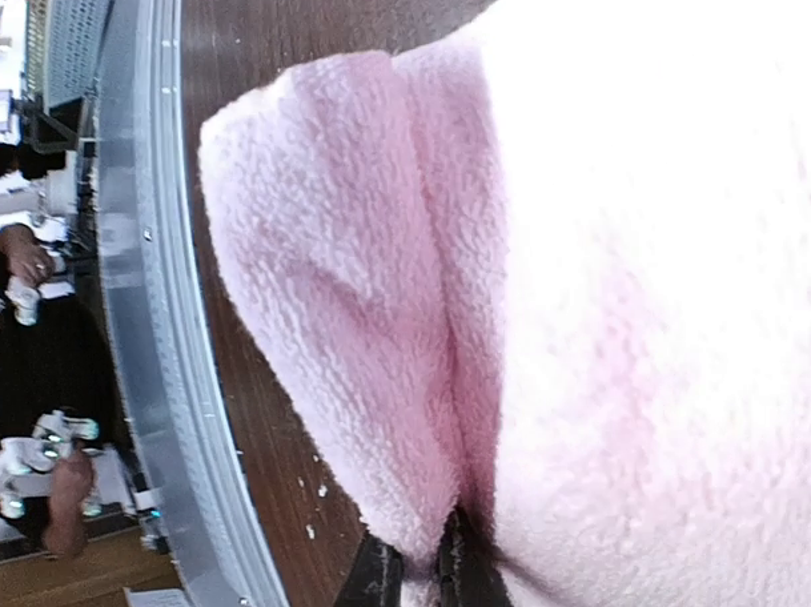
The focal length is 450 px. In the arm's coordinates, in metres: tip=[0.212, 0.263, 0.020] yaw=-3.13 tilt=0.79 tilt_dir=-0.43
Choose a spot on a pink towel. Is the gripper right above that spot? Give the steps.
Pink towel: pixel (524, 249)
Where the gripper would land: (461, 501)
Error right in the image ≈ 0.020 m
Error up in the image ≈ 0.062 m
Image right, in the arm's axes = (cos(yaw), sin(yaw)) = (cos(-3.13), sin(-3.13)) = (-1.000, -0.012)
Image up, in the arm's axes = (-sin(yaw), cos(yaw)) = (0.012, -1.000)
Move = error right × image right + error up × image up = 0.020 × (-1.000, -0.012) + 0.062 × (0.012, -1.000) = (-0.019, -0.062) m
Target = tip + move = (0.212, 0.263) + (-0.019, -0.062) = (0.193, 0.201) m
Distance to move = √((-0.019)² + (-0.062)²) = 0.065 m
Lined up (within 0.02 m)? 0.065 ≥ 0.02, so no
